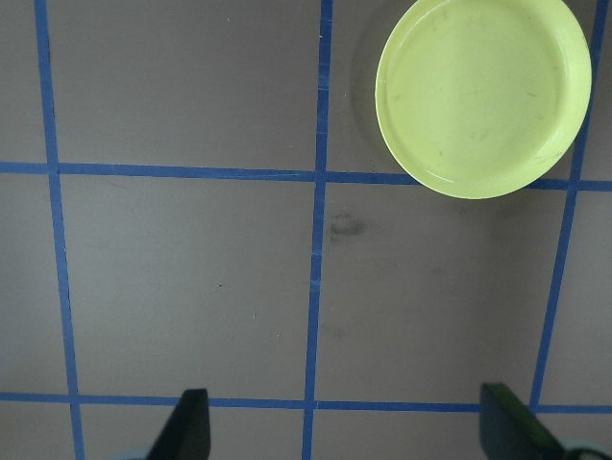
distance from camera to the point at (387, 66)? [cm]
about 38.4 centimeters
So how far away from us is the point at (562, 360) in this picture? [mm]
about 462 millimeters
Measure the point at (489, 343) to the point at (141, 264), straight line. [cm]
about 35.9 centimeters
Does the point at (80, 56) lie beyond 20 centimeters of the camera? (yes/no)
yes
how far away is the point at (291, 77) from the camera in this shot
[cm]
about 39.3 centimeters
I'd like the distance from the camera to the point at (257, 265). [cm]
about 43.4 centimeters
